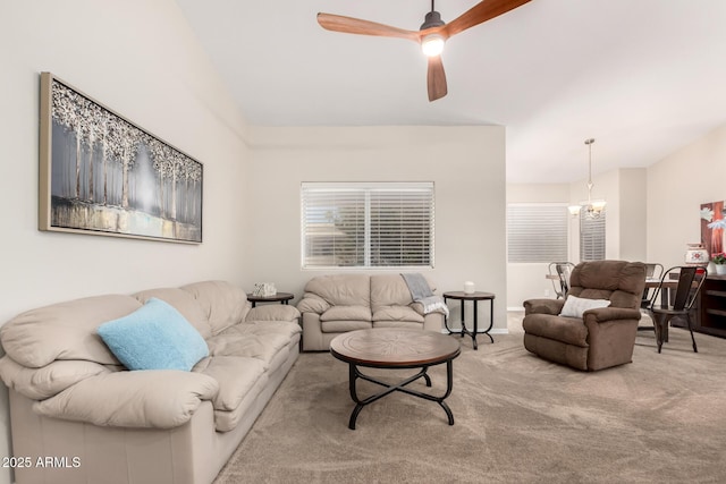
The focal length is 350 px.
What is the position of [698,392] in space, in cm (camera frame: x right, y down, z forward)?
(268, 121, 280)

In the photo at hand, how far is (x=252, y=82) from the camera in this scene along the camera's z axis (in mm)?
3967

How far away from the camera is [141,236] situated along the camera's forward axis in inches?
98.7

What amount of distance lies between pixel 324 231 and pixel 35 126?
3.48 m

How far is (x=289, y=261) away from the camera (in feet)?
16.0

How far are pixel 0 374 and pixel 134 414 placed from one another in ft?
2.03

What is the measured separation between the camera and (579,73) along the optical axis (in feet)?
12.1

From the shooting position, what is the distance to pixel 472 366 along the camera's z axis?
346 centimetres

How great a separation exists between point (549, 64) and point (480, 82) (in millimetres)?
678

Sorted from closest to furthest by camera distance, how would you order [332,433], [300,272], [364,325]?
[332,433] < [364,325] < [300,272]

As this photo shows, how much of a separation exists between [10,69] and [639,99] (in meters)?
5.69

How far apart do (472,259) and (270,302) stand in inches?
109

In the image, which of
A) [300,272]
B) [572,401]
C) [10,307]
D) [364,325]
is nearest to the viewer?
[10,307]

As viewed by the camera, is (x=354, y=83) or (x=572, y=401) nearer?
(x=572, y=401)

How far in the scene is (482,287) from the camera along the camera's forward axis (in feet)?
16.0

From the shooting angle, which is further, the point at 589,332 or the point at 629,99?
the point at 629,99

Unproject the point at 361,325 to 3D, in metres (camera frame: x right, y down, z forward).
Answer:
(-0.02, 0.93, 3.89)

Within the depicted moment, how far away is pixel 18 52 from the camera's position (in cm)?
164

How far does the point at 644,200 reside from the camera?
6.54 m

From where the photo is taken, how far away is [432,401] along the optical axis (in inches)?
102

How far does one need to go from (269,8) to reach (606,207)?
6854mm

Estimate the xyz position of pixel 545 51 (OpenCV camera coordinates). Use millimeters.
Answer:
(1740, -1821, 3354)

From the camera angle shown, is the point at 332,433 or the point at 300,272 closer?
the point at 332,433
